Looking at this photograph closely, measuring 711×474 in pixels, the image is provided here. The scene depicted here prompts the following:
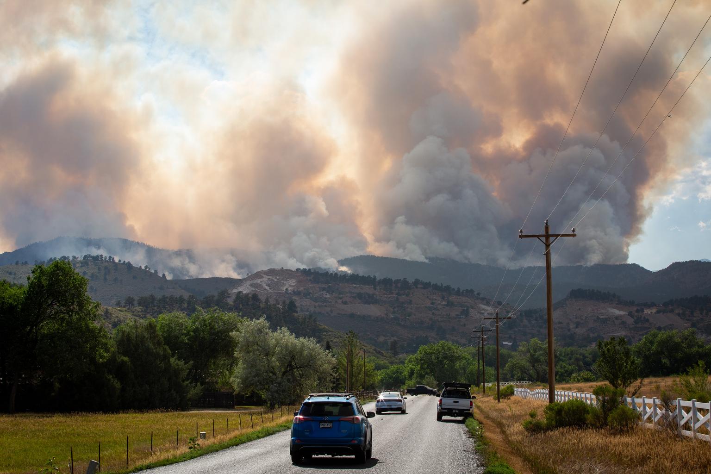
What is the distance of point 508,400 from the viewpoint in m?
73.2

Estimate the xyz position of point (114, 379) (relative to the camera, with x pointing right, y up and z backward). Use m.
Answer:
(-28.78, -17.00, -72.38)

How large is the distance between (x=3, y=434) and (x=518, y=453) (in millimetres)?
36759

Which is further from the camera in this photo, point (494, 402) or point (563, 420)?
point (494, 402)

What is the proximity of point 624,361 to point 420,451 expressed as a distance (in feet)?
49.9

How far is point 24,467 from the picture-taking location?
28625mm

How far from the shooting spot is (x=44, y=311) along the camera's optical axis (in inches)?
2736

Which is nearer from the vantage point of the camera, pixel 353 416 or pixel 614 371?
pixel 353 416

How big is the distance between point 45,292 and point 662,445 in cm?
6731

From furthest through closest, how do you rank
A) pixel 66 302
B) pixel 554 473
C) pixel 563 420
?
pixel 66 302 → pixel 563 420 → pixel 554 473

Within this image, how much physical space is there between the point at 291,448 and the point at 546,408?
17573 mm

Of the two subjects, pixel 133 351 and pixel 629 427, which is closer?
pixel 629 427

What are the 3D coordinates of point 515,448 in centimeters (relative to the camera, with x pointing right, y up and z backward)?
(663, -876, -2511)

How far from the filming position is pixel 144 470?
20.5m

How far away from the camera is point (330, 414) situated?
19891 millimetres

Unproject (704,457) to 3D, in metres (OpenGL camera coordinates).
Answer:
(9.50, -5.99, -16.48)

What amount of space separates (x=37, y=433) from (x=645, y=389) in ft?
214

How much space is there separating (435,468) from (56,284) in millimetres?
62655

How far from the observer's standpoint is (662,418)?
2278 centimetres

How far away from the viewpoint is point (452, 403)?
43.3m

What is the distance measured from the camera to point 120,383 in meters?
74.1

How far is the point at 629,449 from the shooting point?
62.9ft

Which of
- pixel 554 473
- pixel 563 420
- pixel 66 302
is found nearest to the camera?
pixel 554 473
